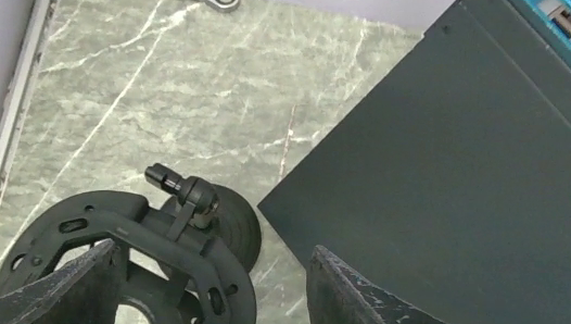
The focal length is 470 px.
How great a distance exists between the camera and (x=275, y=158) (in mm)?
502

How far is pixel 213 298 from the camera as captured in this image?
0.602ft

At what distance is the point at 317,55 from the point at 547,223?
0.329 metres

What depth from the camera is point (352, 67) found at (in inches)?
21.27

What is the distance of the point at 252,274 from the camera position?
0.469 meters

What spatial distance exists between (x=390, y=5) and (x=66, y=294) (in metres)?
0.509

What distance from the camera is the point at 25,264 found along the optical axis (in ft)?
0.549

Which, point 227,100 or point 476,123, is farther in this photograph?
point 227,100

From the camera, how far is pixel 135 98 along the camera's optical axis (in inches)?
19.57

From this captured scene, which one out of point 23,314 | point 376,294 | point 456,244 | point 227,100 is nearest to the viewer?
point 23,314

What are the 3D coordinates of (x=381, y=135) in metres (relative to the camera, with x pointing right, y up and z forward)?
(0.061, 0.017, 0.315)

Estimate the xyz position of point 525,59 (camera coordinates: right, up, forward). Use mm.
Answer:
(112, 48, 238)

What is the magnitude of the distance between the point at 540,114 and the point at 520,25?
4.4 centimetres

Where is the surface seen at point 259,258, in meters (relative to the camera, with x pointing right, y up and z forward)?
(-0.027, -0.098, 0.474)

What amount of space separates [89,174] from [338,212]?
263 mm

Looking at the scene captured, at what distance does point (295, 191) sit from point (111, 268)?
0.283 m

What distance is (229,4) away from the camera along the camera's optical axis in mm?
529

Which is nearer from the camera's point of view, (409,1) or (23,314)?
(23,314)

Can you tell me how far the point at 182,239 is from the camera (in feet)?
0.614

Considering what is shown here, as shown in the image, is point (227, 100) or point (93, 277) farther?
point (227, 100)

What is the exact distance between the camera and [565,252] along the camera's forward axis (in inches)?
10.51

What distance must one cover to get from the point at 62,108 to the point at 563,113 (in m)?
0.445

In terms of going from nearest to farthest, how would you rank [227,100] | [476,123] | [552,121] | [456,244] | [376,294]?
[376,294] → [552,121] → [476,123] → [456,244] → [227,100]
